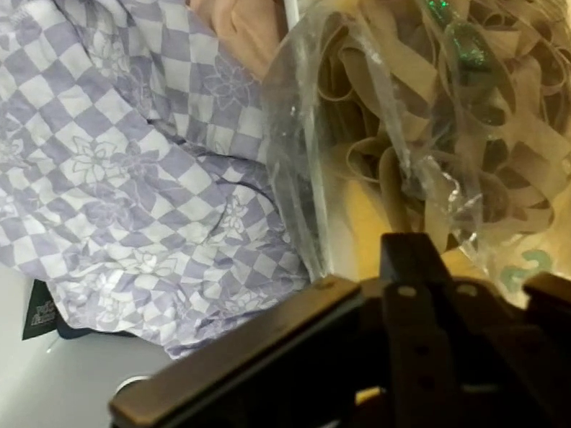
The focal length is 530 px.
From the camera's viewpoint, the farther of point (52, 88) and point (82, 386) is point (82, 386).
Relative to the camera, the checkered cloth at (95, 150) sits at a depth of 11.8 in.
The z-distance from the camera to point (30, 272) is 13.6 in.
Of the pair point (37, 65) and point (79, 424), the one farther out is point (79, 424).
